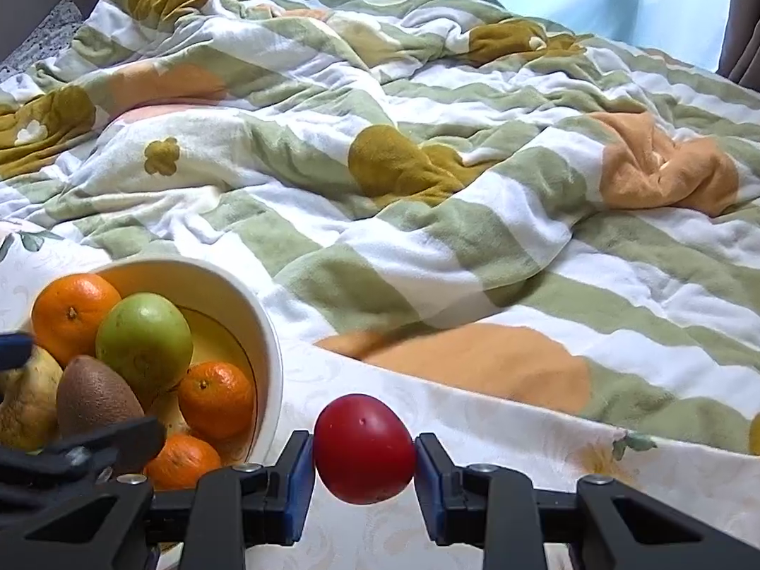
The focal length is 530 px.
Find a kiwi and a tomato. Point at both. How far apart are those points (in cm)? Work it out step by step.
Kiwi: at (92, 397), depth ~ 21.0 cm
Tomato: at (362, 448), depth ~ 13.5 cm
Gap in the image plane ~ 11.9 cm
Depth gap = 21.0 - 13.5 = 7.5 cm
Distance = sqrt(gap in the image plane**2 + depth gap**2) = sqrt(11.9**2 + 7.5**2) = 14.1 cm
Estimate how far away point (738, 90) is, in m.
0.736
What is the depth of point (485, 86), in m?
0.778
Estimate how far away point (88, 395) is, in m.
0.210
